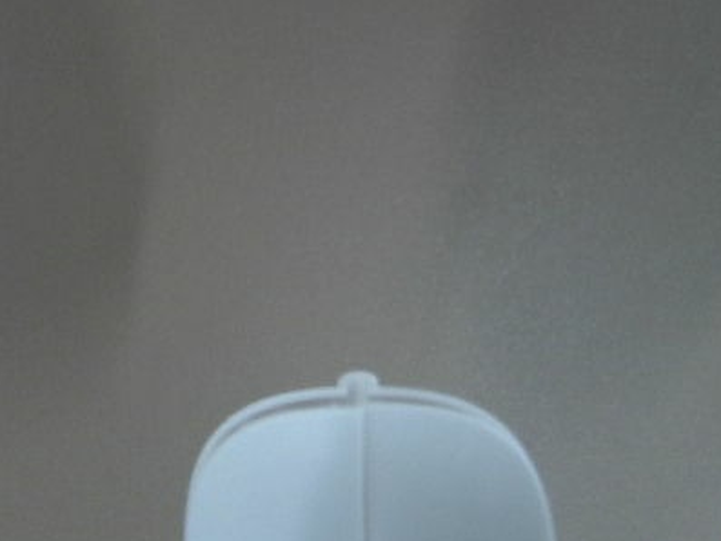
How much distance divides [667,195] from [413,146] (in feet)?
0.251

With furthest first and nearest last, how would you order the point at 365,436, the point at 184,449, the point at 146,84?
the point at 184,449 > the point at 146,84 > the point at 365,436

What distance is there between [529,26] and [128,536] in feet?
0.589

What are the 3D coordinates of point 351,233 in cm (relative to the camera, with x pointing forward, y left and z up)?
(21.8, 0.2, 1.0)

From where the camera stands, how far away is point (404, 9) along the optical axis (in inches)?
7.67

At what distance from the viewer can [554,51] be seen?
20.9cm

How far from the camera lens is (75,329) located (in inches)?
8.36

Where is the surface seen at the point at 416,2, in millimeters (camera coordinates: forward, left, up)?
(195, -13, 62)

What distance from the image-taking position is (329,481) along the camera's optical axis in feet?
0.432

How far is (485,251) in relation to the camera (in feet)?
0.758

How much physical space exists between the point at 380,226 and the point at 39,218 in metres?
0.085

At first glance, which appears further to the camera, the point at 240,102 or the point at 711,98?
the point at 711,98

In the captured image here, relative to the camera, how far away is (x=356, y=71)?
19.9 centimetres

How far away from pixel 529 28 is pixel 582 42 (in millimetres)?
15

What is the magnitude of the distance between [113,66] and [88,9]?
0.044 feet

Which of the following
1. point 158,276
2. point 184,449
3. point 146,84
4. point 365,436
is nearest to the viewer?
point 365,436

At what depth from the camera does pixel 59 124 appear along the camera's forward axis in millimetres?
188

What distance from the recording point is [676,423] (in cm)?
27.9

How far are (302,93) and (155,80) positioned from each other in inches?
1.36

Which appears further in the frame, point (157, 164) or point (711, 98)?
point (711, 98)

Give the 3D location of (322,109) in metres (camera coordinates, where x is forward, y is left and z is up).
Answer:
(0.201, 0.009, 0.039)

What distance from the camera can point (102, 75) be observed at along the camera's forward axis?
0.185 m

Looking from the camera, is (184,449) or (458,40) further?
(184,449)
